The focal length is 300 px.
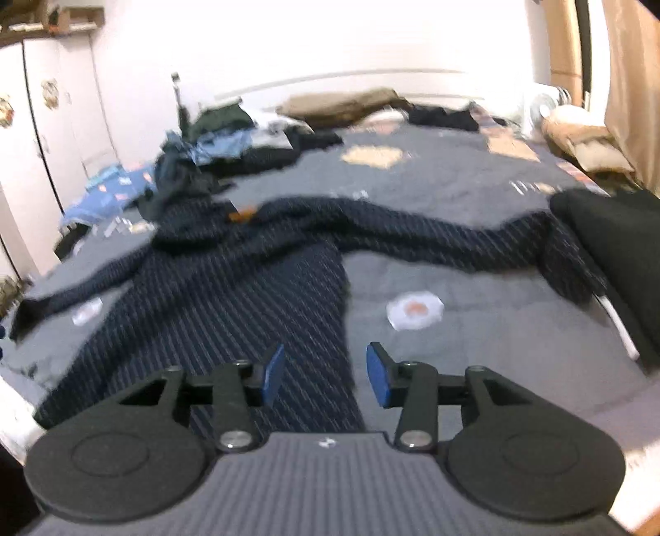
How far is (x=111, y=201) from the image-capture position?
0.960 meters

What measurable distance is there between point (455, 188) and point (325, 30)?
1517 mm

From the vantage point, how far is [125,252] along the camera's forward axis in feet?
2.092

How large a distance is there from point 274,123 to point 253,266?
0.772 meters

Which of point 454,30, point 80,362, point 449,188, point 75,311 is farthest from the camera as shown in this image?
point 454,30

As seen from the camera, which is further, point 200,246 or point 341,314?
point 200,246

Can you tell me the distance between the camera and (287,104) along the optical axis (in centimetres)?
143.2

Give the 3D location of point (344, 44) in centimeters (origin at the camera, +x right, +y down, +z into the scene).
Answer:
(11.4, -138.6, 145.1)

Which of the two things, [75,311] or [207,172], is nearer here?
[75,311]

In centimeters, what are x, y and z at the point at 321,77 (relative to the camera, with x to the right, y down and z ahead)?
(-2.6, -120.2, 157.8)

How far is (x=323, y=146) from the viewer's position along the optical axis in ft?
3.684

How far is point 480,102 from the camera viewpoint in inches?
59.45

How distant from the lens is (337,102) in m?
1.383

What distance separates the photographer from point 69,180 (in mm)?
1584

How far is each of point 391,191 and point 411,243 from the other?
28.7 centimetres

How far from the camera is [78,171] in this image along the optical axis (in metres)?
1.667

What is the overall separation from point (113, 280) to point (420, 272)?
21.84 inches

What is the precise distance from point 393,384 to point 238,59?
2.152 metres

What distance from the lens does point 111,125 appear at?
1.901 m

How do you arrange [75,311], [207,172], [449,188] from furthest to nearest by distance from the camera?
[207,172] > [449,188] > [75,311]

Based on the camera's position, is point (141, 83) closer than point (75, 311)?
No

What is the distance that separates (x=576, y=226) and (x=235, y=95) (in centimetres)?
200.7

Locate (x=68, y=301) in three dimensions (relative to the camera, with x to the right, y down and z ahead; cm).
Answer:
(-53.6, 5.2, 47.2)
